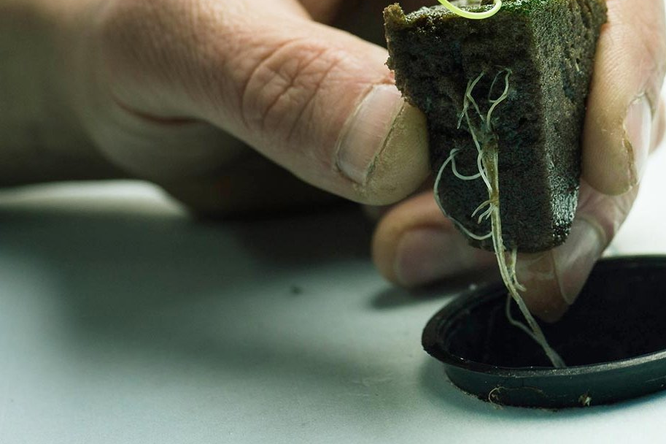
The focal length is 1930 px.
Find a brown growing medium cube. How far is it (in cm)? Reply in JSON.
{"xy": [526, 109], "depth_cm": 27.7}
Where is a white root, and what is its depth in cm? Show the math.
Pixel: (491, 202)
Opposite edges: (468, 83), (554, 366)
Size in pixels = sqrt((554 - 468)^2 + (366 - 83)^2) = 296 px
Physical size: about 4.3 cm
Distance from the camera = focal length * physical size / size in pixels = 1930 * 4.3 / 296 = 28.0 cm
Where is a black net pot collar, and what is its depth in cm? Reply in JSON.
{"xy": [604, 334], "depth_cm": 31.3}
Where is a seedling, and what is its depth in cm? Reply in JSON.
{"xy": [487, 82], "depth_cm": 27.6}
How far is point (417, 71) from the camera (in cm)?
28.0
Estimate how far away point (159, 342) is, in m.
0.33
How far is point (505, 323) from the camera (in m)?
0.31
